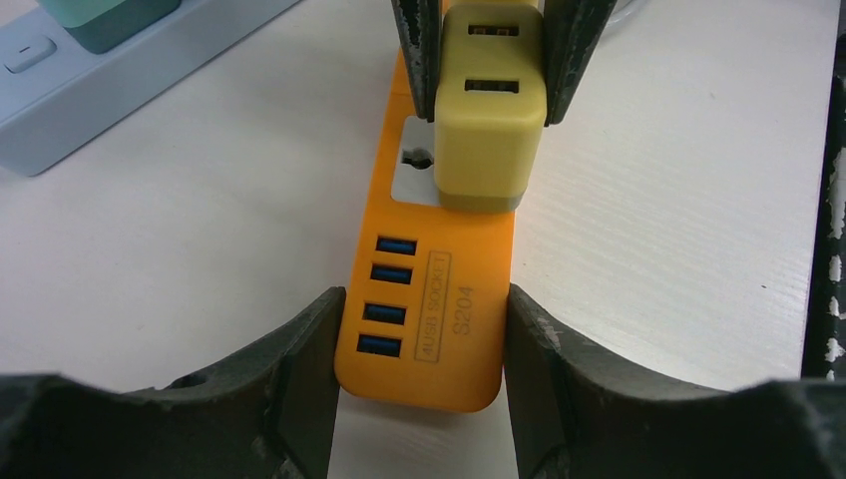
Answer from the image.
**Question:** The gripper needs to line up with the socket at (75,90); what side-to-side move does that take? Report lengths in millimeters. Number only. Count right as positive.
**Answer:** -133

**Question:** How far must the end effector move forward until its tips are level with the socket at (75,90)? Report lengths in millimeters. Number only.
**Answer:** 68

